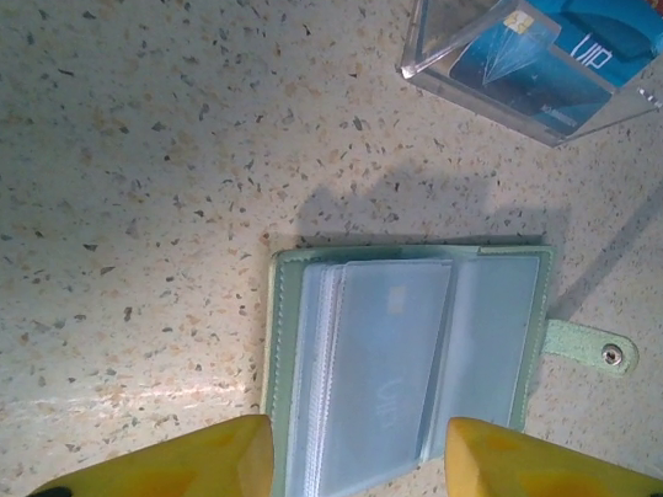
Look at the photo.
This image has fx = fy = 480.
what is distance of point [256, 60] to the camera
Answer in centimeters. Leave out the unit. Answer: 14.6
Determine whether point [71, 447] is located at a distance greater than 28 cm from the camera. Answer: nope
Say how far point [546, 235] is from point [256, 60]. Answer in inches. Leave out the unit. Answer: 6.8
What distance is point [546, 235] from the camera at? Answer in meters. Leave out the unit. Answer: 0.244
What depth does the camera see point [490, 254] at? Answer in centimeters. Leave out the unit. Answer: 21.2
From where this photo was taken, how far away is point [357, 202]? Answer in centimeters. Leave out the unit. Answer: 17.6
